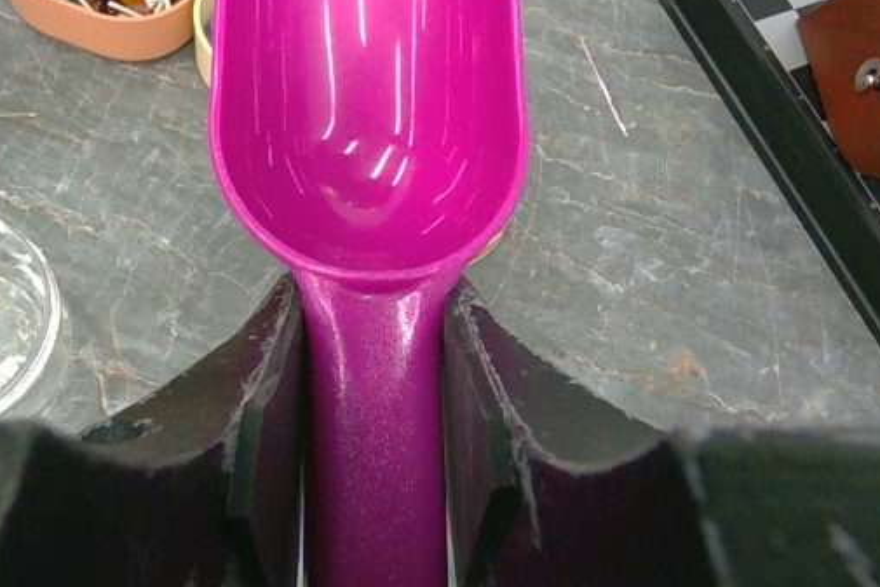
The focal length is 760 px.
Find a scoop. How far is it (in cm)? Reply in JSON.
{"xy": [370, 100], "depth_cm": 15.8}
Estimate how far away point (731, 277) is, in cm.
41.6
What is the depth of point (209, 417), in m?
0.079
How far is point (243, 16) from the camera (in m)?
0.145
